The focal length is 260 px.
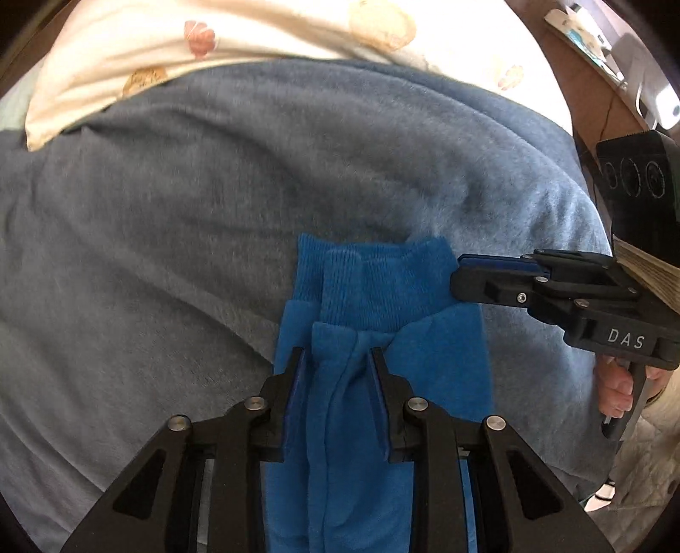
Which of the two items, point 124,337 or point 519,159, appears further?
point 519,159

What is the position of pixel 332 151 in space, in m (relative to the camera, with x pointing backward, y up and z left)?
(-0.134, 0.078, 0.002)

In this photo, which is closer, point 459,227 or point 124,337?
point 124,337

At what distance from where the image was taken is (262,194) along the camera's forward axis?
0.429 ft

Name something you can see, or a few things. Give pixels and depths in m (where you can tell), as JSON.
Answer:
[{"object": "grey-blue fleece blanket", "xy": [213, 213], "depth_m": 0.123}, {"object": "cream fruit-print pillow", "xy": [213, 38]}, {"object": "blue pants", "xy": [378, 340], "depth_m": 0.118}, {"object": "ribbed cuffs", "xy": [365, 276], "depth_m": 0.124}]

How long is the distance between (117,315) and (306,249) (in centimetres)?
11.3

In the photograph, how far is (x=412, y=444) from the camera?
2.50 inches

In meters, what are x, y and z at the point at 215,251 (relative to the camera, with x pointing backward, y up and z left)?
(-0.122, 0.019, 0.062)

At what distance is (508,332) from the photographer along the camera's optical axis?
15.7cm

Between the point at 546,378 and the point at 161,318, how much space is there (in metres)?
0.274

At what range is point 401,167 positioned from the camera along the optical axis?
14.2cm

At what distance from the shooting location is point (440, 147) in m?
0.141

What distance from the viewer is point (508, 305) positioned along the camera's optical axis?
0.347 ft

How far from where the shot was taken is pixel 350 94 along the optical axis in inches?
5.29

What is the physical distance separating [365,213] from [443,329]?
0.250ft

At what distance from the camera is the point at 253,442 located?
0.062m

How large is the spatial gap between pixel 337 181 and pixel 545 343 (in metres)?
0.202
